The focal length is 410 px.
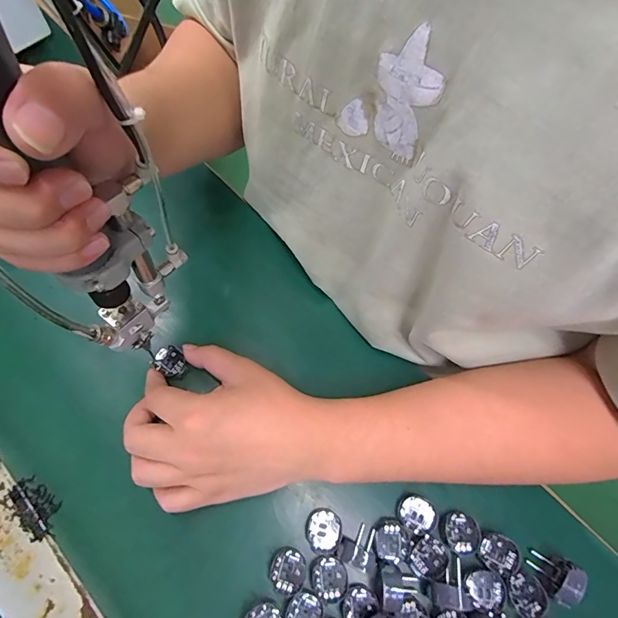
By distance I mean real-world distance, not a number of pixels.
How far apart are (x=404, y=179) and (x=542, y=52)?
3.59 inches

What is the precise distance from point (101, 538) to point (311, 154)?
12.22 inches

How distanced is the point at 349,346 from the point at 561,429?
16.4cm

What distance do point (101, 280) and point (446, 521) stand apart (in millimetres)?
291

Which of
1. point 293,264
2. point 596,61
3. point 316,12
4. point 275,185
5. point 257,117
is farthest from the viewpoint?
point 293,264

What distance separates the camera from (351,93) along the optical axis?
226 mm

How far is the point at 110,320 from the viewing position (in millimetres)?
269

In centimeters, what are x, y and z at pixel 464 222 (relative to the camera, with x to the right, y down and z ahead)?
(7.8, -4.4, 21.1)

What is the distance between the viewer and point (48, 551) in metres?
0.288

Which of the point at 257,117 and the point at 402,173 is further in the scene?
the point at 257,117

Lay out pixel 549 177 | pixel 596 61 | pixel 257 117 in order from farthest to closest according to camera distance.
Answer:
pixel 257 117
pixel 549 177
pixel 596 61

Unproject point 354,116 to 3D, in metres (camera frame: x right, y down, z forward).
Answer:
(0.026, -0.109, 0.234)

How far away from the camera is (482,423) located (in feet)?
0.935

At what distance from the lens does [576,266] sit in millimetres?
198

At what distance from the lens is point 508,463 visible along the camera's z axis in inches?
11.30

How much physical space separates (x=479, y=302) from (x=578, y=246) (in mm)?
60

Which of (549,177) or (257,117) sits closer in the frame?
(549,177)

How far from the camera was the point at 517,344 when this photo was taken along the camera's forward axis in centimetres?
31.3

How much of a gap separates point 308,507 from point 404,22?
0.311 m

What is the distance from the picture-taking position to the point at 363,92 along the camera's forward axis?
0.221 m

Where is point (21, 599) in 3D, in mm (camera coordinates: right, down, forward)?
(-197, 199, 275)

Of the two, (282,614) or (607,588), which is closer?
(282,614)

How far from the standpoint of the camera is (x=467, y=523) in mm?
312
